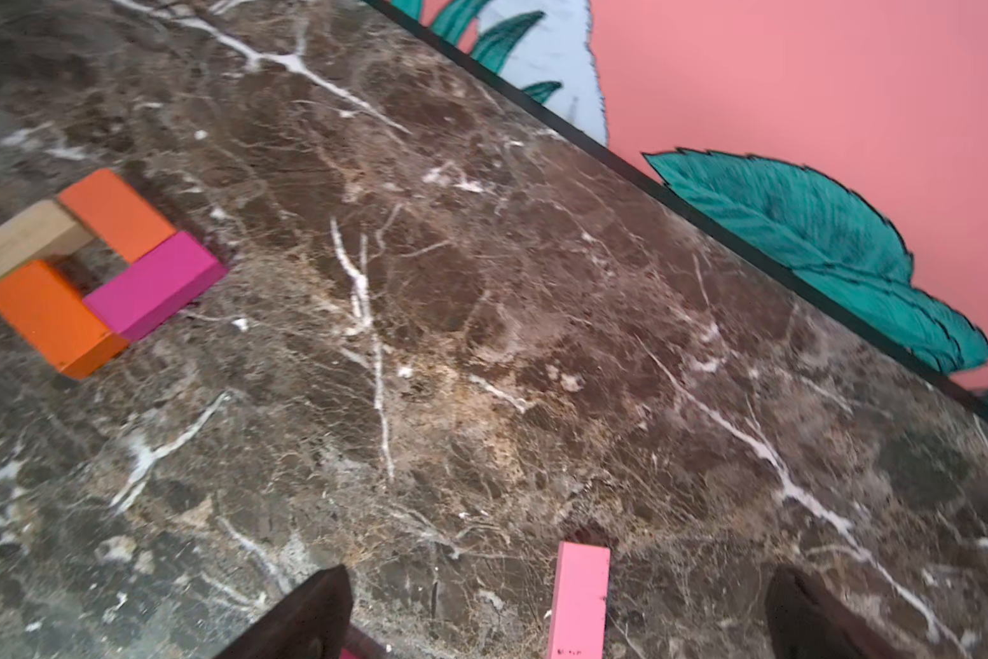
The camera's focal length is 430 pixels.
Prompt: What's the overall length of the orange block at column 109, row 206?
Response: about 5.9 cm

Prompt: What distance is there between the tan block at column 49, row 233 and the orange block at column 109, row 206?
Response: about 3.1 cm

